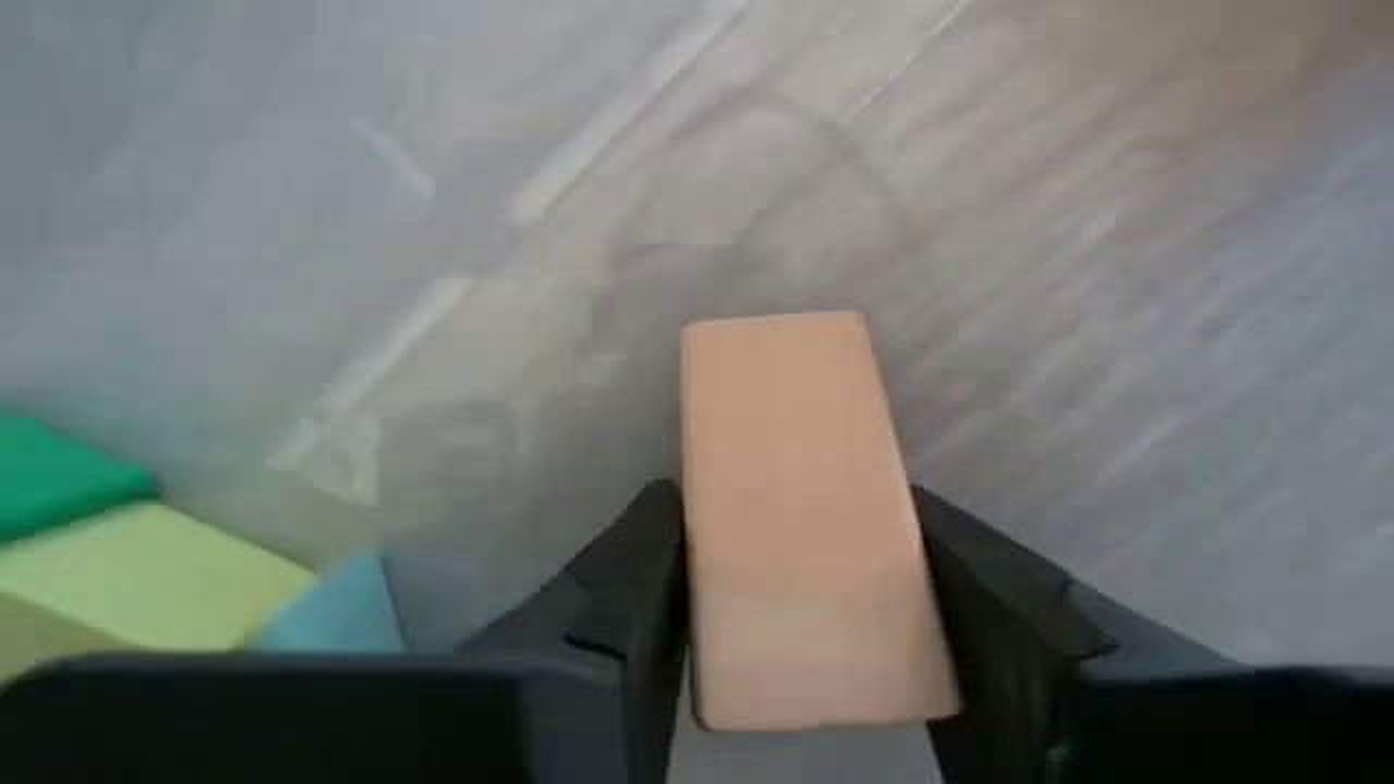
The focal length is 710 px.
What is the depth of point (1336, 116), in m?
0.11
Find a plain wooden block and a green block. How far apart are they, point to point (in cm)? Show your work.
Plain wooden block: pixel (820, 650), depth ≈ 7.6 cm
Green block: pixel (66, 480), depth ≈ 10.0 cm
Difference across the image ≈ 10.5 cm
Depth difference = 10.0 − 7.6 = 2.4 cm
Straight-line distance = √(difference across the image² + depth difference²) = √(10.5² + 2.4²) = 10.8 cm
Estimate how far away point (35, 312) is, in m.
0.11
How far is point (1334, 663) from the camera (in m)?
0.12
